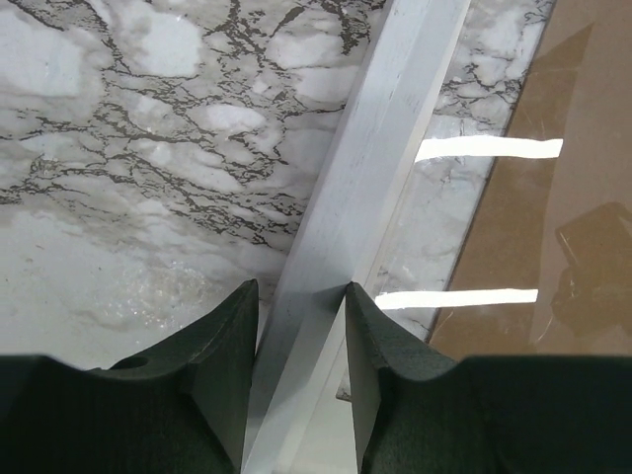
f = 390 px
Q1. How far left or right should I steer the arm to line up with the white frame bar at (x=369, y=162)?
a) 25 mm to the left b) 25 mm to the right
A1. b) 25 mm to the right

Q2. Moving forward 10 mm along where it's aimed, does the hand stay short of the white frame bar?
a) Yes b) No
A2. a) Yes

